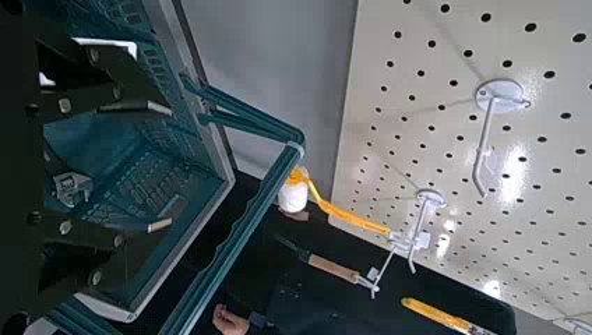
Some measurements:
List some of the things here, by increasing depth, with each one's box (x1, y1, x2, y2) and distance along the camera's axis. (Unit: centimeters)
1. white metal pegboard hook: [472, 80, 531, 197], 24.9 cm
2. white pegboard: [332, 0, 592, 320], 31.6 cm
3. yellow paint roller: [279, 168, 391, 237], 38.0 cm
4. white metal pegboard hook: [408, 188, 447, 274], 39.3 cm
5. teal plastic basket: [25, 0, 304, 334], 42.3 cm
6. wooden handled tool: [275, 236, 360, 285], 51.0 cm

